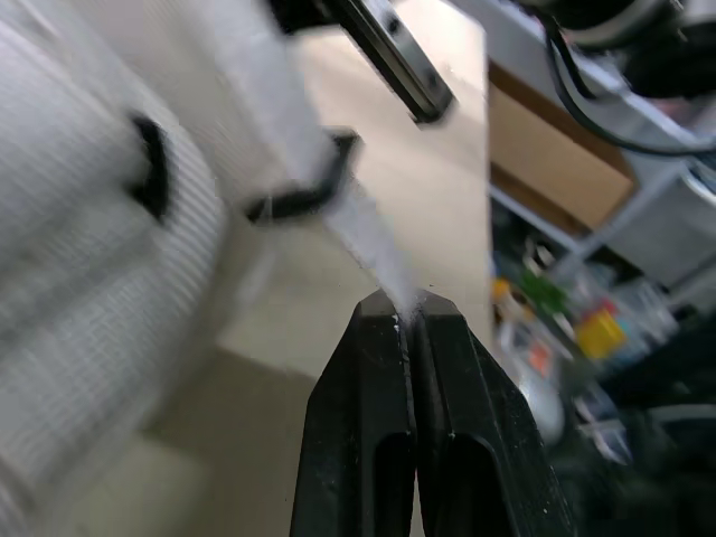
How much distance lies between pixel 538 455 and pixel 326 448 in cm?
2.9

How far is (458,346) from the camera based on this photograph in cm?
7.0

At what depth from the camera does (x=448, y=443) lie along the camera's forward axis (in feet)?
0.190

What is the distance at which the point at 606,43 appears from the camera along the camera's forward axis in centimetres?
22.7

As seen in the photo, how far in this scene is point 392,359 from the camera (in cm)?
6.8

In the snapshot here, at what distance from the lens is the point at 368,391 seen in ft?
0.206

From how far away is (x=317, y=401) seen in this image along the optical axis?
0.065 meters

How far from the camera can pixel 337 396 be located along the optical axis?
65 millimetres

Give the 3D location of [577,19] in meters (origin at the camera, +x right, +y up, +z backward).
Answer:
(0.111, 0.128, -0.221)

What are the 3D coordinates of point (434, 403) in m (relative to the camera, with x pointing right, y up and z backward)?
(0.011, -0.019, -0.063)

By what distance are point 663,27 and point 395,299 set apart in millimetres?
235

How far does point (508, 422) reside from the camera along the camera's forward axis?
0.062 meters

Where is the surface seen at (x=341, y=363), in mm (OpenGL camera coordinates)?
(-3, -15, -70)

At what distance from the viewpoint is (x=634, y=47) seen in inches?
8.97
